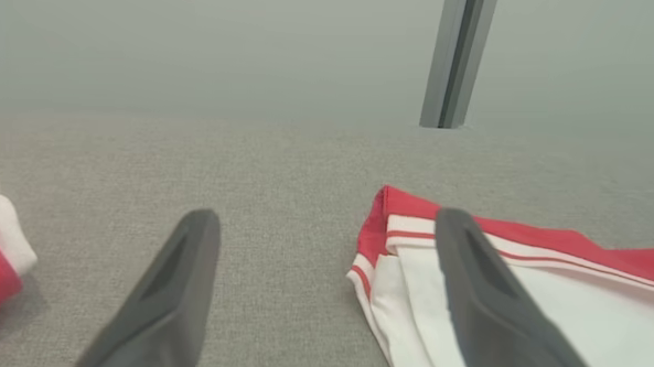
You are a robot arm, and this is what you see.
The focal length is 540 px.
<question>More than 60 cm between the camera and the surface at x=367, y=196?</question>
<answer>no</answer>
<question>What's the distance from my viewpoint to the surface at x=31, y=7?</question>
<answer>roughly 65.3 cm</answer>
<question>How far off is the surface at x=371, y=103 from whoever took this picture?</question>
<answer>roughly 75.6 cm</answer>
